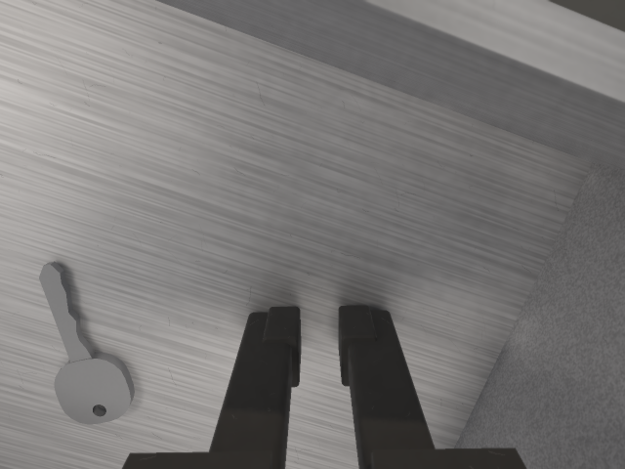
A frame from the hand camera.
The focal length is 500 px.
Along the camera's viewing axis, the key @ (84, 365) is 14 cm out.
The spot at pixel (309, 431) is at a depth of 16 cm.
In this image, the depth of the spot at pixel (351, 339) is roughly 13 cm.
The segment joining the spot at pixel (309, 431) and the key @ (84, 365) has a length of 7 cm.
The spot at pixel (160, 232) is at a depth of 14 cm.
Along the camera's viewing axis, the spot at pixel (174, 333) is 15 cm out.
